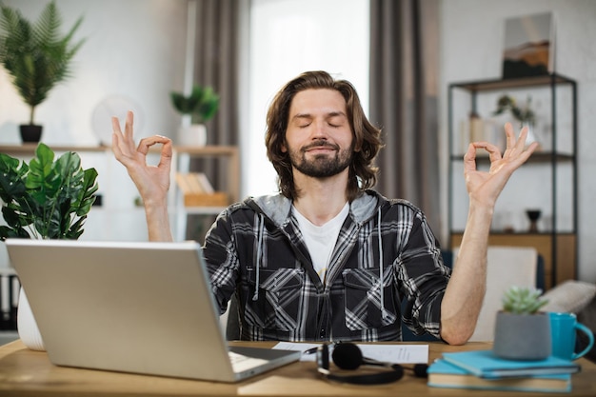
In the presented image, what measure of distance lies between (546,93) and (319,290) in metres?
2.93

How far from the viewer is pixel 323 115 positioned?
7.14 ft

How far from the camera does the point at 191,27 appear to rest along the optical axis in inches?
222

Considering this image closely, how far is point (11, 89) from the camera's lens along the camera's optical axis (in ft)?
15.7

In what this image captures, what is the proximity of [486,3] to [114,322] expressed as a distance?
3.94 meters

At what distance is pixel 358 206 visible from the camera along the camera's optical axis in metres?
2.10

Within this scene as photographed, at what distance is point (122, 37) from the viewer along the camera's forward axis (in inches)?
207

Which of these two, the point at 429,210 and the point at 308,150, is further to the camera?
the point at 429,210

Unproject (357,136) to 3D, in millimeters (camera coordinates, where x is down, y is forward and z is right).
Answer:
(-176, 2193, 169)

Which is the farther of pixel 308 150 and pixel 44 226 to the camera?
pixel 308 150

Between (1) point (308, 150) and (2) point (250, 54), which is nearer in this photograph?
(1) point (308, 150)

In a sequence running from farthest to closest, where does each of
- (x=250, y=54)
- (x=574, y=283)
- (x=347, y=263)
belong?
(x=250, y=54)
(x=574, y=283)
(x=347, y=263)

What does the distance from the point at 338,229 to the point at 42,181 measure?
0.81 m

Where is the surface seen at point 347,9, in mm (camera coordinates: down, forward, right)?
(-1240, 5059, 321)

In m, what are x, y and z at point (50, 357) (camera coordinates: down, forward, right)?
(0.28, 1.35, -0.43)

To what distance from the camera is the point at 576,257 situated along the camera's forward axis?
4309 millimetres

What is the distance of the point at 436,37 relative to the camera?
472 centimetres

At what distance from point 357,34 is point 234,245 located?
128 inches

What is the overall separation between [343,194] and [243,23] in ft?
11.8

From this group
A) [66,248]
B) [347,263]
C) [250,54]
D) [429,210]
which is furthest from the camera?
[250,54]

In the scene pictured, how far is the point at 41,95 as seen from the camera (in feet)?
14.8

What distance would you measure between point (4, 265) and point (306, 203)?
3.15m

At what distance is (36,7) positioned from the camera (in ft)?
15.9
